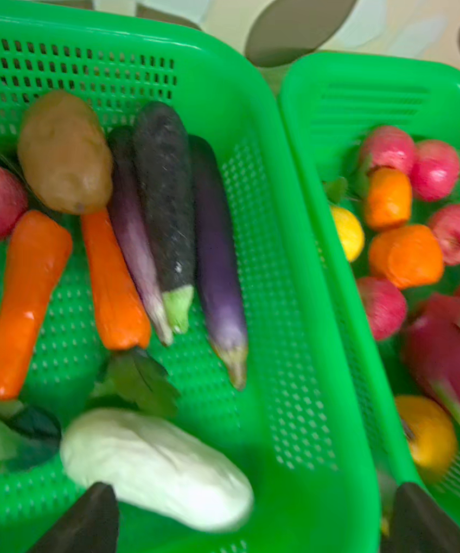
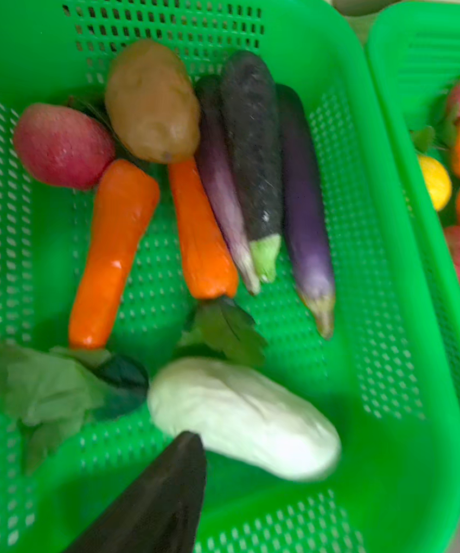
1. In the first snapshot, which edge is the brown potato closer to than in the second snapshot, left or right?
left
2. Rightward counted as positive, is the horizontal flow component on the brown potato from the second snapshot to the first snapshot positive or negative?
negative
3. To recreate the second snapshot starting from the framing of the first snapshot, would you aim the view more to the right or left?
left
